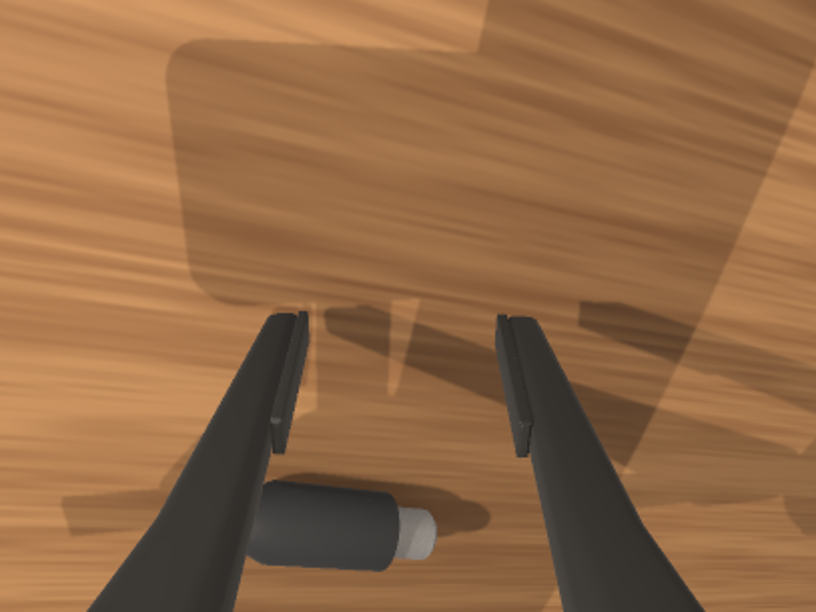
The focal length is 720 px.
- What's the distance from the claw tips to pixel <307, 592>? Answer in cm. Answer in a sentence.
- The distance from the fingertips to pixel <307, 592> is 10.4 cm.
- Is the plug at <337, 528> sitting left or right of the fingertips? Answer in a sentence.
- To line up with the plug at <337, 528>, the gripper must shift left.
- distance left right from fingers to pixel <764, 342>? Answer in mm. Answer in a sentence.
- Measured left/right from the fingertips, pixel <764, 342> sits 102 mm right.
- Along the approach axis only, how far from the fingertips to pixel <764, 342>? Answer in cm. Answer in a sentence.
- The approach depth from the fingertips to pixel <764, 342> is about 4.7 cm.
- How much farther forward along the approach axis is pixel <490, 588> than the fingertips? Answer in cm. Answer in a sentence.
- The forward distance from the fingertips along the gripper's pointing direction to pixel <490, 588> is 3.3 cm.
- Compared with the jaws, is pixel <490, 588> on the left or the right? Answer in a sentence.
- Measured against the claw, pixel <490, 588> lies right.
